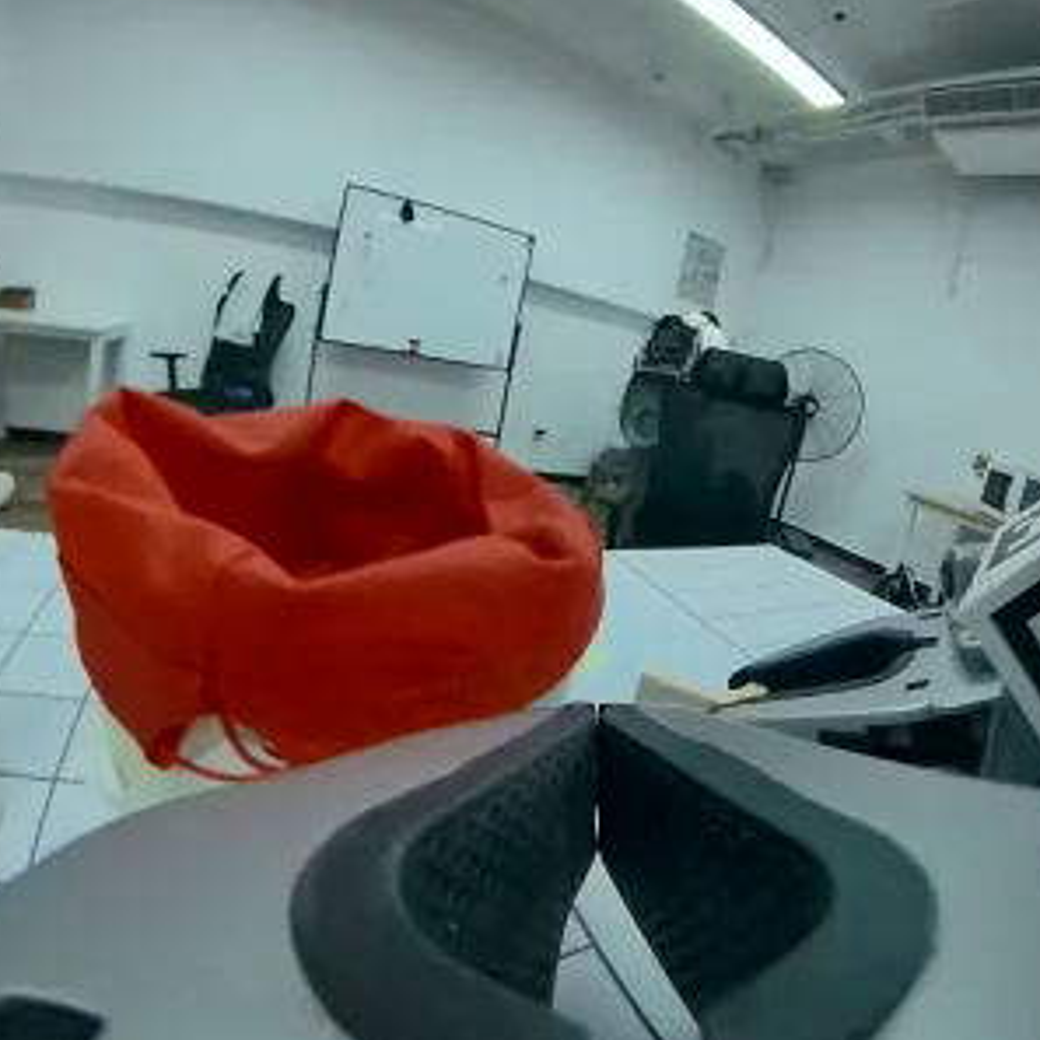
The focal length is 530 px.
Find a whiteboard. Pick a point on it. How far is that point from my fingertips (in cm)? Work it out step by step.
Where the fingertips would meet: pixel (628, 690), depth ≈ 11.0 cm
Whiteboard: pixel (428, 281), depth ≈ 295.5 cm
Forward = object depth - fingertip depth = 295.5 - 11.0 = 284.5 cm
Right of the fingertips ≈ -96.4 cm
Down from the fingertips ≈ -102.8 cm
Total distance = √(forward² + right² + down²) = √(284.5² + (-96.4)² + (-102.8)²) = 317.5 cm
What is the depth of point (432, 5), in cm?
262.4
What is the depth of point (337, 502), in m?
0.25
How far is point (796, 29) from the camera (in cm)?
265.6
